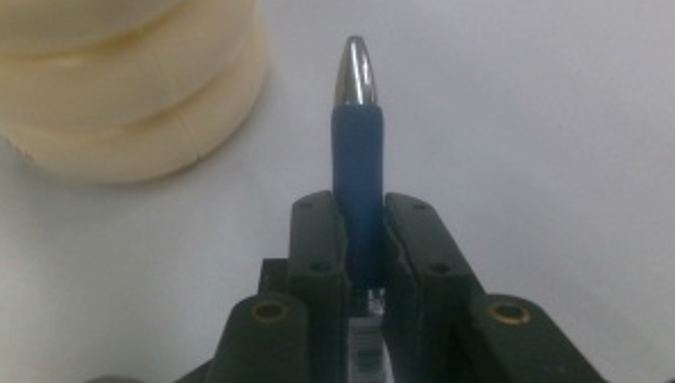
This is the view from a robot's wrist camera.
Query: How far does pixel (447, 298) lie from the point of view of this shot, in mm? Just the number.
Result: 75
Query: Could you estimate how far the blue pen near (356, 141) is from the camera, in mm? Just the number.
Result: 92
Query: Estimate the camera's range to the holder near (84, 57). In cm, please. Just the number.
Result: 12
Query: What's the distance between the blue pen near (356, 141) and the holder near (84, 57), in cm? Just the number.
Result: 8
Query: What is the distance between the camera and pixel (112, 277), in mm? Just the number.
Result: 160
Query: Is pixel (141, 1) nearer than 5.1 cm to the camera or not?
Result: Nope
